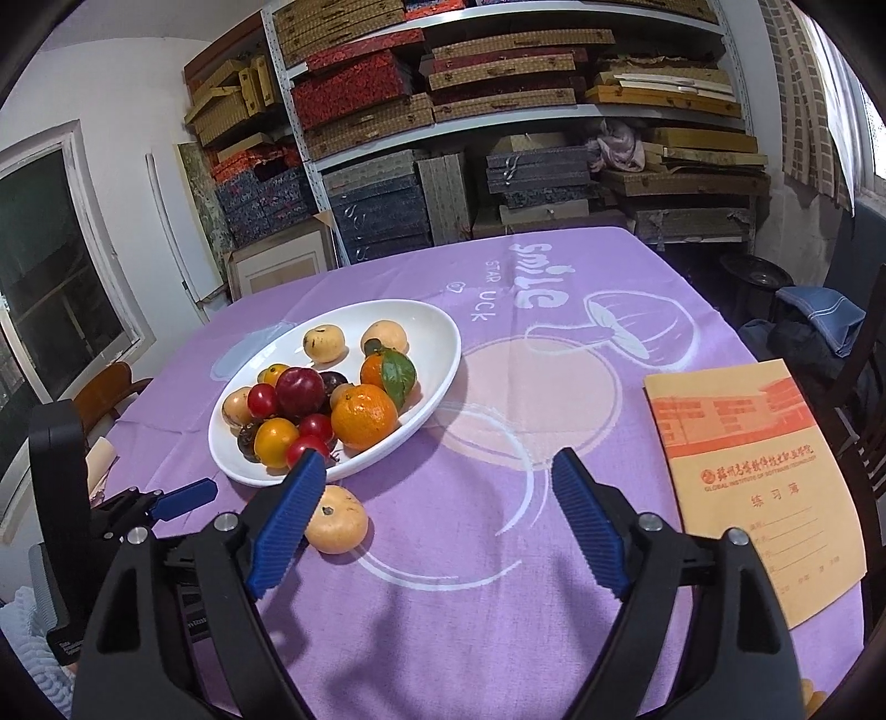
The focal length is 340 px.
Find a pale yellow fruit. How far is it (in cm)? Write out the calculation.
Pixel: (324, 343)
Opposite edges: (305, 352), (343, 336)
Apparent span = √((343 − 305)² + (352 − 336)²) = 41 px
Actual span ≈ 4.4 cm
Distance from the camera = focal length × actual span ÷ apparent span = 340 × 4.4 ÷ 41 = 36.5 cm
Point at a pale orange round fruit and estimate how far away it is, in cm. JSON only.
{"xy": [364, 416], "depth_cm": 22.0}
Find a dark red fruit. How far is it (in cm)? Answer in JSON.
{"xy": [263, 396], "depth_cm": 25.0}
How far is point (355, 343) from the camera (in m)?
0.381
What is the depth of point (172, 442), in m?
0.326
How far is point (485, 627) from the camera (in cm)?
13.3
